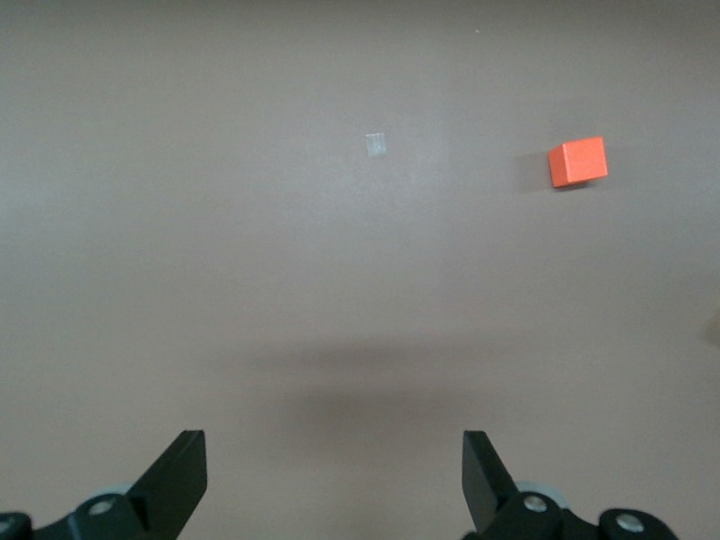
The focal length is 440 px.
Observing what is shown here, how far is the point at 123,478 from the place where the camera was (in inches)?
24.66

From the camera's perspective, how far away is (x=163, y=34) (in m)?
0.576

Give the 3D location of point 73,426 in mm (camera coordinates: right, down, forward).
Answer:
(-418, 219, 623)

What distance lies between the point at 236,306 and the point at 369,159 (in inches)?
10.65

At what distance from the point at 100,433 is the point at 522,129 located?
0.724m

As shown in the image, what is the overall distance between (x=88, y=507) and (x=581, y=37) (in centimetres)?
68.0

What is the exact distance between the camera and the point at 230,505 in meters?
0.624

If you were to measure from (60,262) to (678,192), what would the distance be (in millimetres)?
848

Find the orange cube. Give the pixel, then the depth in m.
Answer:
(579, 163), 0.533 m

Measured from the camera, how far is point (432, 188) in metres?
0.581

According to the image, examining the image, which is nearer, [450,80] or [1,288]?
[450,80]

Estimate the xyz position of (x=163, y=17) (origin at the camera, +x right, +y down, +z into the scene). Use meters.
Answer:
(-0.266, -0.343, 0.575)

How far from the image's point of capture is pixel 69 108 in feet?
1.929

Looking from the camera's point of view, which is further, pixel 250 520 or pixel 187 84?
pixel 250 520

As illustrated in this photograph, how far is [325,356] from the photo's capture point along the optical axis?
60.4 cm

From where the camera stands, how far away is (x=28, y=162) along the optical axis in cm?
59.6

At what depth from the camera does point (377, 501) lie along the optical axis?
2.024 feet
